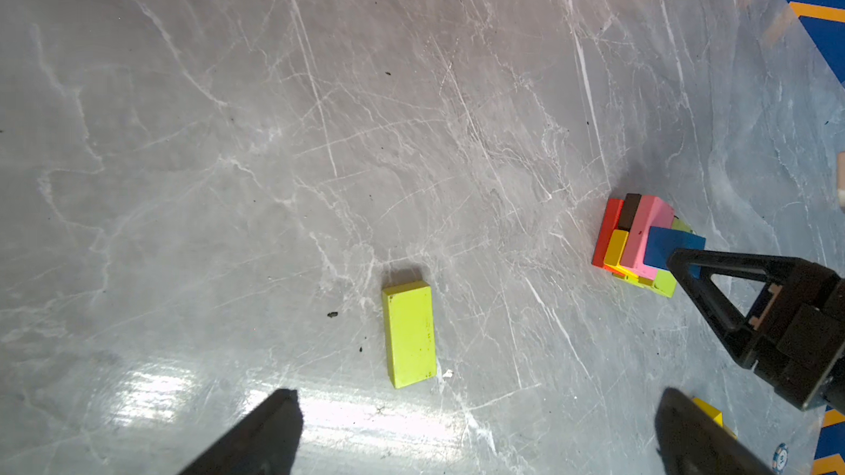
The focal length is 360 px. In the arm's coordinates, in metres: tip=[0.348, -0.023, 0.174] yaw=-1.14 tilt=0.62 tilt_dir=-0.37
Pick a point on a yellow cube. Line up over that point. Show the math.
Yellow cube: at (406, 299)
Going straight down, the gripper lands at: (358, 275)
Error right in the image ≈ 0.027 m
Error up in the image ≈ -0.016 m
Image right, in the arm's axes = (cos(yaw), sin(yaw)) = (cos(-1.14), sin(-1.14)) = (0.418, -0.909)
Image up, in the arm's axes = (-sin(yaw), cos(yaw)) = (0.909, 0.418)
Move = error right × image right + error up × image up = 0.027 × (0.418, -0.909) + (-0.016) × (0.909, 0.418) = (-0.003, -0.031) m
New position = tip + move = (0.348, -0.023) + (-0.003, -0.031) = (0.345, -0.054) m
Length of the move = √((-0.003)² + (-0.031)²) = 0.031 m
Lined up before the move (within 0.02 m)? 0.031 ≥ 0.02, so no
